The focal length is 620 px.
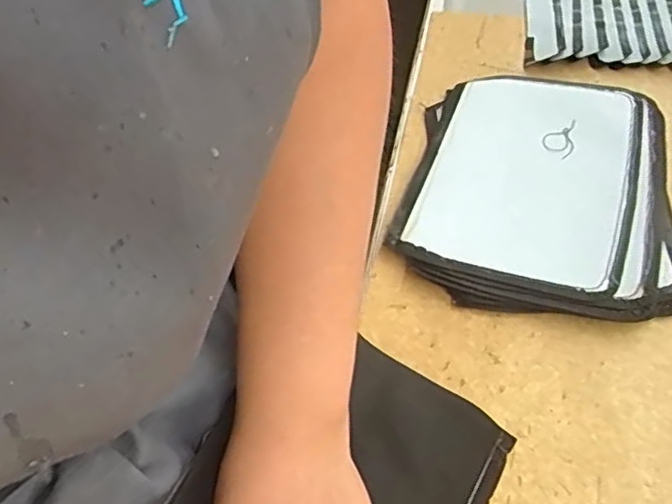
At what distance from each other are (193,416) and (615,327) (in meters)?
0.254

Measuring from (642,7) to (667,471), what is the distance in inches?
18.10

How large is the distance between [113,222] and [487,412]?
26.1cm

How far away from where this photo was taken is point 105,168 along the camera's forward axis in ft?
0.477

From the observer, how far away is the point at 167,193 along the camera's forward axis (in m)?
0.160

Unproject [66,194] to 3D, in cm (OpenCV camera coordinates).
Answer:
(-6.0, -1.3, 14.2)

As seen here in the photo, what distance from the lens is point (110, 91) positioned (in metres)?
0.138

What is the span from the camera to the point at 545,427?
341 millimetres

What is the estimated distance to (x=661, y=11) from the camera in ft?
1.876

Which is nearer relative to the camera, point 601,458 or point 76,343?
point 76,343

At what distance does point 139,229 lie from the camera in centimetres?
16.0

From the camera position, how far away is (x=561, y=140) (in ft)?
1.545

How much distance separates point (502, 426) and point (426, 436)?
45 mm

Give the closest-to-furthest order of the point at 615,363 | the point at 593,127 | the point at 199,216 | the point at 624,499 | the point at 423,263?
the point at 199,216 → the point at 624,499 → the point at 615,363 → the point at 423,263 → the point at 593,127

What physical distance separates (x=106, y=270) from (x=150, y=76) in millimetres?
49

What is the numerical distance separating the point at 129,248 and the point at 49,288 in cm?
2.2

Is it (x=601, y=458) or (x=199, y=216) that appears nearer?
(x=199, y=216)

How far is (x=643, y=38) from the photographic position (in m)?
0.556

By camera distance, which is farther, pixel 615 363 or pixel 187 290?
pixel 615 363

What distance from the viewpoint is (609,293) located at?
1.218ft

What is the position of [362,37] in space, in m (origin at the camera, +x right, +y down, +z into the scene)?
(0.012, -0.091, 0.263)

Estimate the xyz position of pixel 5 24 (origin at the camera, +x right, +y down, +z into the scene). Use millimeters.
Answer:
(-61, -43, 120)

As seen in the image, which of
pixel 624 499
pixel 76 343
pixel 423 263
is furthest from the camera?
pixel 423 263
